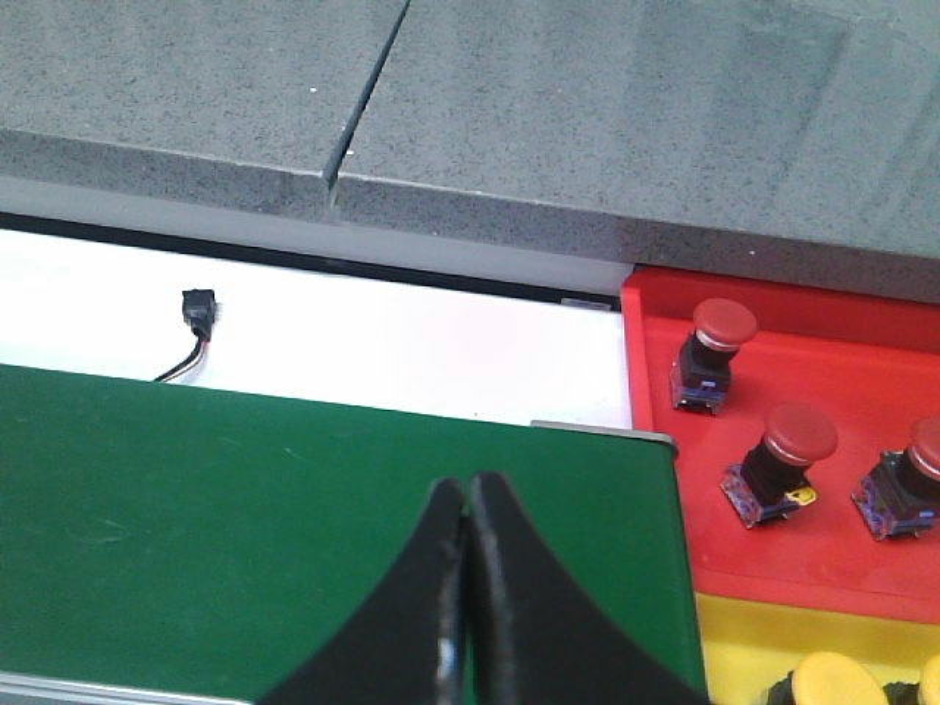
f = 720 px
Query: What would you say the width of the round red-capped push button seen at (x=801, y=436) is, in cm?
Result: Around 3.6 centimeters
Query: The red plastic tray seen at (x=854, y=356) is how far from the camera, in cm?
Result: Around 53.8 centimeters
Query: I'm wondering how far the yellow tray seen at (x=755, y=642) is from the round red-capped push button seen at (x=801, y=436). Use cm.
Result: Around 10.9 centimeters
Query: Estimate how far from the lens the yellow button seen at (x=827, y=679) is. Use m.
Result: Around 0.296 meters
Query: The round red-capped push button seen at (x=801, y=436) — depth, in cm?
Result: Around 38.2 centimeters
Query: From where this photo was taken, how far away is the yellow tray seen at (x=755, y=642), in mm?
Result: Around 377 millimeters
